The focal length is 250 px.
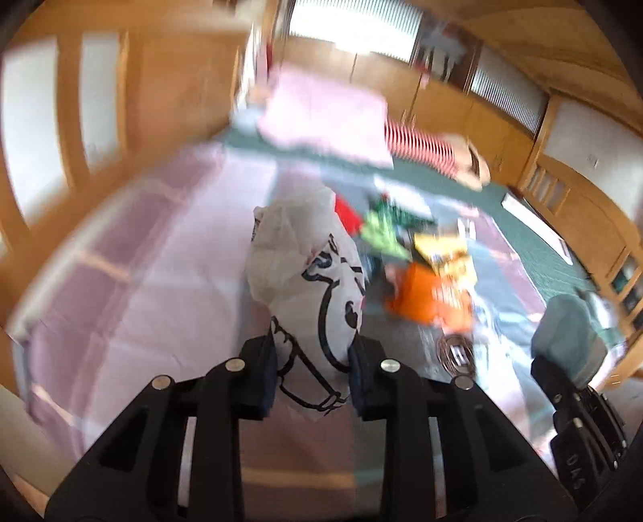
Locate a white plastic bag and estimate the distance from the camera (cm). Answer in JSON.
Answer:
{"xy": [306, 261], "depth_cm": 9.4}

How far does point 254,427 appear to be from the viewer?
173 mm

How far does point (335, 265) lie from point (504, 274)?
560 millimetres

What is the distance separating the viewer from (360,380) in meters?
0.07

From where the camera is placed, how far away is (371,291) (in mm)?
328

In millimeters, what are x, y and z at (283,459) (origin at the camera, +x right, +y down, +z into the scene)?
(-24, 169, 156)

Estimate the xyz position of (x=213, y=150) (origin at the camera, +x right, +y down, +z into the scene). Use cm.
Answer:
(-27.2, -30.2, 60.6)

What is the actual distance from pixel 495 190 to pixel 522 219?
0.35m

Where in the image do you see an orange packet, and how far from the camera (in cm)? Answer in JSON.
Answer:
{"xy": [430, 297], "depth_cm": 27.6}

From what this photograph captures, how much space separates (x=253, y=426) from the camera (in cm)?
17.4

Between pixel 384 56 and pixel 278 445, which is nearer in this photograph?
pixel 278 445

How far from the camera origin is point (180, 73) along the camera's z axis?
39.7 centimetres

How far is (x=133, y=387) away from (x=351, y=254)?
228mm

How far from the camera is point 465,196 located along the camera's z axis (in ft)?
2.64

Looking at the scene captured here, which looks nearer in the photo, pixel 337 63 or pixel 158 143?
pixel 158 143

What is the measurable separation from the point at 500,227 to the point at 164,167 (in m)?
1.01

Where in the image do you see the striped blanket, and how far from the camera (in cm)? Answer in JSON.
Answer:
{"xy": [141, 281], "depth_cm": 25.4}

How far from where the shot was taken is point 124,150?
32.2 cm

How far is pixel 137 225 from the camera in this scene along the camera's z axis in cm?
31.8

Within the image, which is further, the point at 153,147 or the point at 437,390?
the point at 153,147
